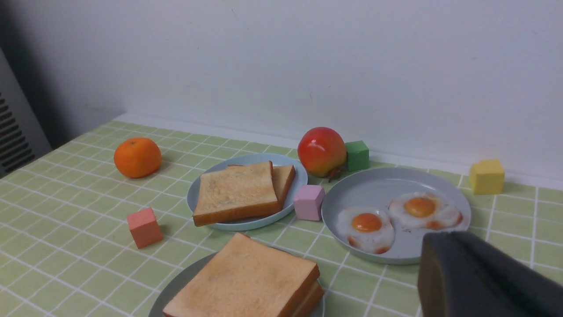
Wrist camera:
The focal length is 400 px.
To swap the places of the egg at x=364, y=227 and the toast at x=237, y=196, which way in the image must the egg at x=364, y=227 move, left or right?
left

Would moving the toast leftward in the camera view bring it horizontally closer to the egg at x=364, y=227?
no

